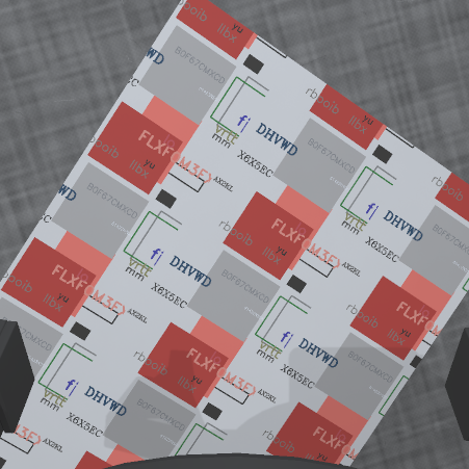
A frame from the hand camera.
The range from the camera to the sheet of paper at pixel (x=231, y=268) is 0.298 m.
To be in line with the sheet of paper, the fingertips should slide 0.005 m to the left.
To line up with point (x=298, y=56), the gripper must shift right.
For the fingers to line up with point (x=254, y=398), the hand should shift 0.008 m to the right.
